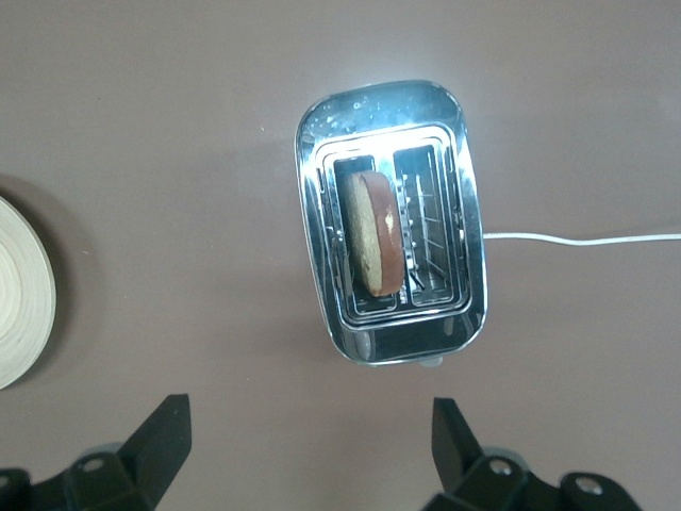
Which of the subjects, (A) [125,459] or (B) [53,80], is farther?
(B) [53,80]

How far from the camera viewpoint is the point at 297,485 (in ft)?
1.97

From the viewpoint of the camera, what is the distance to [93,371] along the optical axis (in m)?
0.58

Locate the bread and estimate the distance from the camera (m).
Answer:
(375, 233), 0.319 m

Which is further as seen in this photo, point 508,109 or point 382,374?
point 382,374

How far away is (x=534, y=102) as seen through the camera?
1.705 feet

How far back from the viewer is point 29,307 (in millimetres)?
543

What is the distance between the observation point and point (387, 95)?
34.7cm

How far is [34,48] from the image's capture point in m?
0.52

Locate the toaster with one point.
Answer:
[393,104]

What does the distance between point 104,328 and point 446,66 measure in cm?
57.6

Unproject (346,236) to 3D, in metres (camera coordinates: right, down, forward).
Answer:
(0.003, -0.018, 0.371)

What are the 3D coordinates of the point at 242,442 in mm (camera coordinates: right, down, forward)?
(-146, 267, 591)

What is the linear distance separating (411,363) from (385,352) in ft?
0.69

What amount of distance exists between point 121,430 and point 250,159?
432 millimetres

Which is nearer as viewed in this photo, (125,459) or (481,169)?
(125,459)

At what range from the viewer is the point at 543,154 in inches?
20.80

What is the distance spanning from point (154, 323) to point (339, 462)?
1.082 ft

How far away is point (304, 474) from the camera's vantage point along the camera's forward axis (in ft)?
1.96
